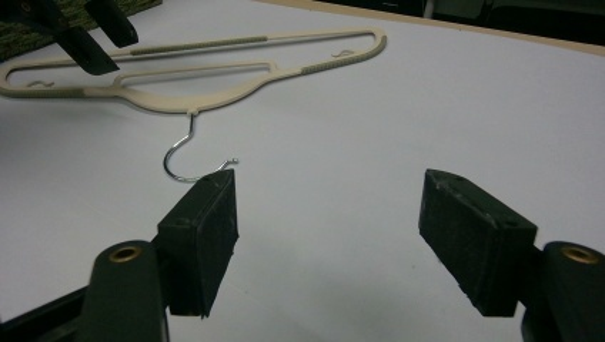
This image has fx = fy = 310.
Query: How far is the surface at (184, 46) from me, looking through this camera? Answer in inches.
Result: The surface at (184, 46) sits about 13.5 in away.
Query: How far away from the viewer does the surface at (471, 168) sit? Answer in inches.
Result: Estimated at 8.3 in.
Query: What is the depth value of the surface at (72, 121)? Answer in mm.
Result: It's roughly 261 mm from the lens.
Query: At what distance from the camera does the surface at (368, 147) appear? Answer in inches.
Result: Close to 9.0 in.
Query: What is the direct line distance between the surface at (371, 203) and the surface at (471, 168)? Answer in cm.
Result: approx 7.8 cm
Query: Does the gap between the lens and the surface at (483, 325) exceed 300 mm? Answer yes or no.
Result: No.
